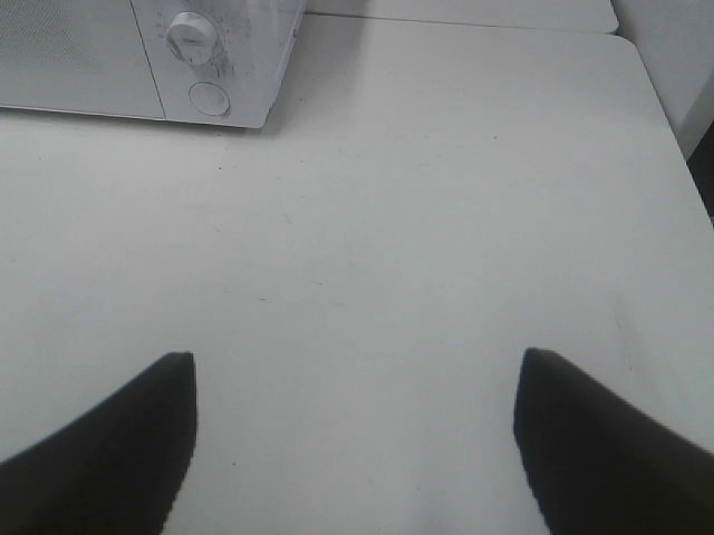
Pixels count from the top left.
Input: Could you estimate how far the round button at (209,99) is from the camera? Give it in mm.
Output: 502
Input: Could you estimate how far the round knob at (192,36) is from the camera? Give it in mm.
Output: 437
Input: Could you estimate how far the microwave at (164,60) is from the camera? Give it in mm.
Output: 475
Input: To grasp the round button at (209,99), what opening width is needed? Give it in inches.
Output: 1.4
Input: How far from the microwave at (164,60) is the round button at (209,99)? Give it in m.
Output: 0.048
